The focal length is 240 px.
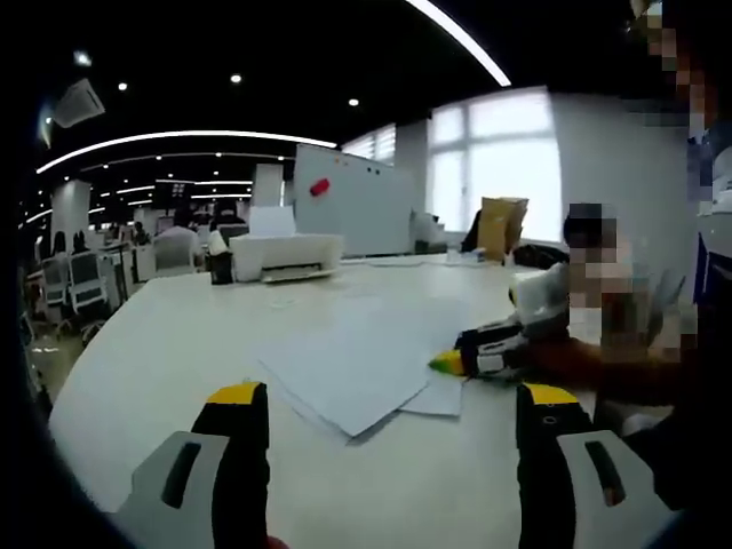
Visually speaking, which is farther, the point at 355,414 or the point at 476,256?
the point at 476,256

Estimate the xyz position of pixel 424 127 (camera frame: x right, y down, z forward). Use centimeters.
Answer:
(54.2, -210.9, 293.4)

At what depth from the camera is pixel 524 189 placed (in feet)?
7.045

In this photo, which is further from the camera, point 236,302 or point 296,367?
point 236,302

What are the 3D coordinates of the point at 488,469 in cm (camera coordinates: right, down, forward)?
(8.1, 15.4, 13.2)

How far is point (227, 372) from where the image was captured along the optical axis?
0.238m

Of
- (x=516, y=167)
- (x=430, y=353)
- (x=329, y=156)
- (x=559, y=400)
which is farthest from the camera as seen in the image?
(x=516, y=167)

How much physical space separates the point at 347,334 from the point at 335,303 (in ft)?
0.562

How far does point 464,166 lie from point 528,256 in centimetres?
178.1

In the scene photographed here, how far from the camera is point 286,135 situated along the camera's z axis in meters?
3.420

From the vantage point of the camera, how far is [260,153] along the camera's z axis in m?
4.210

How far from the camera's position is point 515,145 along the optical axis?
2.109m

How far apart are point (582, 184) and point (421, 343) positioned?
8.069 feet

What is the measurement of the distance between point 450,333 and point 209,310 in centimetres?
50.7

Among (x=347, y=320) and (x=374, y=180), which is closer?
(x=347, y=320)

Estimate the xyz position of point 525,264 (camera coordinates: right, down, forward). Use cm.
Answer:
(89.3, -7.2, 136.9)

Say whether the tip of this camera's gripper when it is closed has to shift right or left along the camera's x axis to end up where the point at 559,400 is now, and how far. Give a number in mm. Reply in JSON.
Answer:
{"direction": "right", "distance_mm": 78}

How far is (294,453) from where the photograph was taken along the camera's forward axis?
146 millimetres

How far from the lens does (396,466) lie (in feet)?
0.476

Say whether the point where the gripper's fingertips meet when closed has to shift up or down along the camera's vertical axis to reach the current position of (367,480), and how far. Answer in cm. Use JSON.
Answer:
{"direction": "down", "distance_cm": 10.0}

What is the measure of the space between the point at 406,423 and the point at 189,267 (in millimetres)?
2436

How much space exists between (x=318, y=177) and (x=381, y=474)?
4.137ft

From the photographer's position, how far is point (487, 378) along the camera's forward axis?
0.267 m

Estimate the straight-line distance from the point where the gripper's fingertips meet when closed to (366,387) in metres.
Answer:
0.149

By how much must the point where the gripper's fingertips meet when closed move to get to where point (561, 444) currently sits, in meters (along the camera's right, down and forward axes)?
(0.062, 0.007, -0.074)

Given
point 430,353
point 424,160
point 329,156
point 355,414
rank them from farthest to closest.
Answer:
point 424,160, point 329,156, point 430,353, point 355,414

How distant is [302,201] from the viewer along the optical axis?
111.4cm
